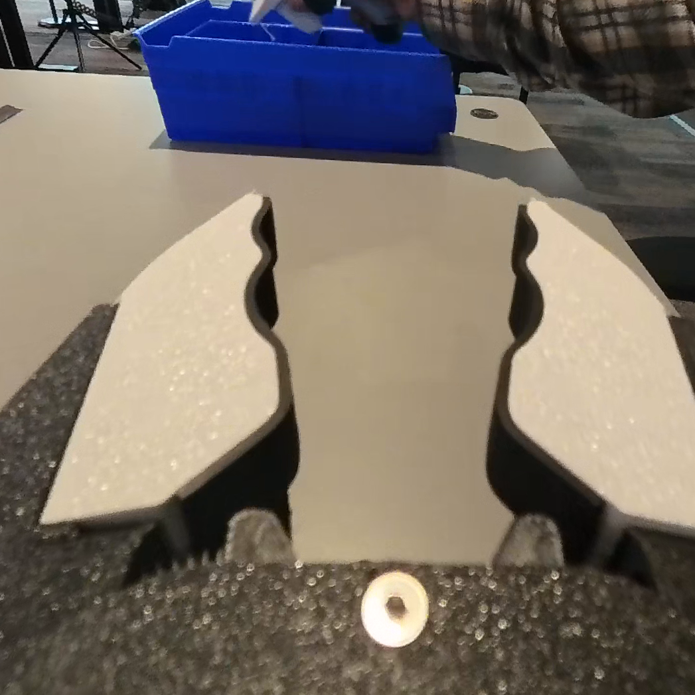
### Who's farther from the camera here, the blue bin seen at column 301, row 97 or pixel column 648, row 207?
pixel column 648, row 207

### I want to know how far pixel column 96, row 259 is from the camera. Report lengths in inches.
approximately 14.6 inches

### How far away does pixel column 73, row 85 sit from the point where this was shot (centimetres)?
approximately 63.9 centimetres

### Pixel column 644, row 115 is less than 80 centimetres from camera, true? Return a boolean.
true

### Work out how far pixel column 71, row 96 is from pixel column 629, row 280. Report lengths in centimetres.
approximately 69.5 centimetres

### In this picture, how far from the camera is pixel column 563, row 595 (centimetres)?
approximately 5.5 centimetres

